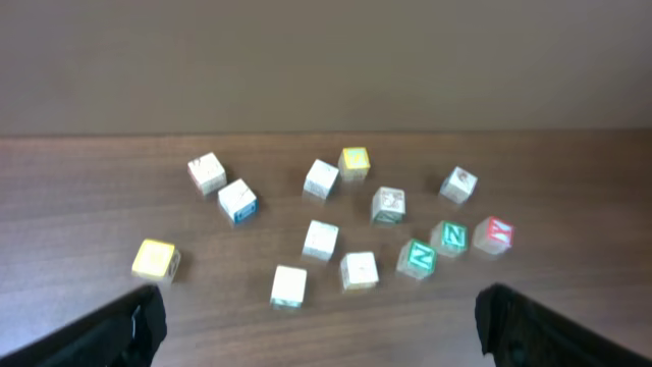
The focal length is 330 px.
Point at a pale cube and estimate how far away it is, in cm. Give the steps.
Pixel: (458, 187)
Edge pixels: (451, 199), (466, 171)
Size in the image = sqrt((466 - 451)^2 + (199 - 171)^2) = 32 px
Real size: about 4.0 cm
Distance = focal length * real size / size in the image = 330 * 4.0 / 32 = 41.2 cm
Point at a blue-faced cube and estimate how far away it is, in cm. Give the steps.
Pixel: (238, 202)
Edge pixels: (228, 186), (248, 216)
Size in the image = sqrt((248 - 228)^2 + (216 - 186)^2) = 36 px
Real size: about 4.0 cm
Distance = focal length * real size / size in the image = 330 * 4.0 / 36 = 36.7 cm
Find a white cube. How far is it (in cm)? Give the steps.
Pixel: (207, 172)
Edge pixels: (194, 180), (222, 165)
Size in the image = sqrt((222 - 194)^2 + (180 - 165)^2) = 32 px
Real size: about 3.3 cm
Distance = focal length * real size / size in the image = 330 * 3.3 / 32 = 34.0 cm
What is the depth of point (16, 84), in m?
0.322
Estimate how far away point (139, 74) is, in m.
0.335
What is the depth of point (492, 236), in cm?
38.0
